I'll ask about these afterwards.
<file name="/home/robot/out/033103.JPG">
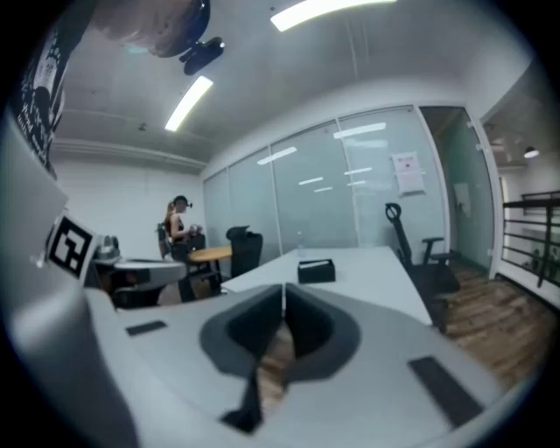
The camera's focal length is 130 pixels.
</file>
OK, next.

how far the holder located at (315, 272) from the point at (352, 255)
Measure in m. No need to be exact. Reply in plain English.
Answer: Roughly 0.5 metres in a straight line.
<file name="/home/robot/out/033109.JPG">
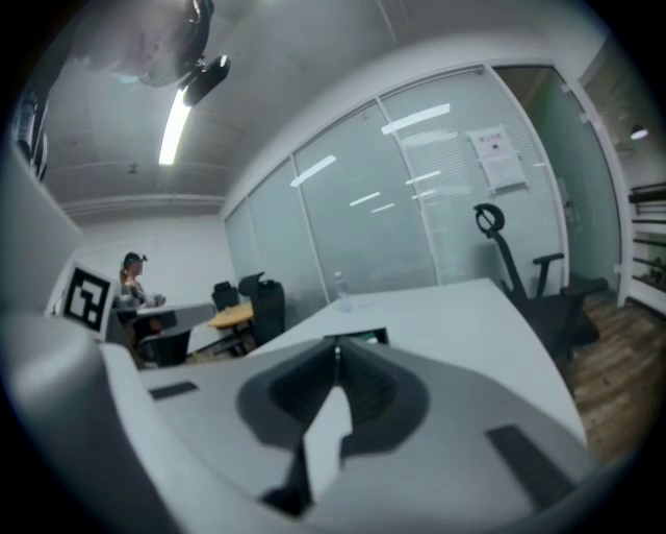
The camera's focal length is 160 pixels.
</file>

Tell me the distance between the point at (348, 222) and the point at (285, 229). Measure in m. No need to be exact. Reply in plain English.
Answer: Around 0.9 metres, point to point.
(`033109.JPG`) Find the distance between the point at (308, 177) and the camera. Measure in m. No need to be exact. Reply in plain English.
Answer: Around 1.5 metres.
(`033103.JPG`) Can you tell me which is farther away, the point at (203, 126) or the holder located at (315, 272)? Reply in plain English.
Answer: The point at (203, 126) is deeper.
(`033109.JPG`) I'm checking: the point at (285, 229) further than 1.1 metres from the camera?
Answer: Yes.
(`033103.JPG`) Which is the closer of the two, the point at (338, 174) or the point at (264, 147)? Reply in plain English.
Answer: The point at (338, 174) is the nearer one.
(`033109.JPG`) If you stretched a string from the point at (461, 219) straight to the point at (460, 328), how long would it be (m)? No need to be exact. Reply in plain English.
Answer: Around 0.9 metres, point to point.
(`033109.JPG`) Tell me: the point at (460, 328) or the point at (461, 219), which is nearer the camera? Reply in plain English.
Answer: The point at (460, 328) is nearer the lens.
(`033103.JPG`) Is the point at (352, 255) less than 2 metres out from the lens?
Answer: Yes.
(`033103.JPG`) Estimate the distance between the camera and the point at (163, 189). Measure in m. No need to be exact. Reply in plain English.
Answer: About 2.5 metres from the camera.
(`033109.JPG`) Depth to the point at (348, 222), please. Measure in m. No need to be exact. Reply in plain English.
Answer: That's 1.4 metres.
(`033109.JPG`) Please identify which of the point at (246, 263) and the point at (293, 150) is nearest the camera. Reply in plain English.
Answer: The closer one is the point at (293, 150).
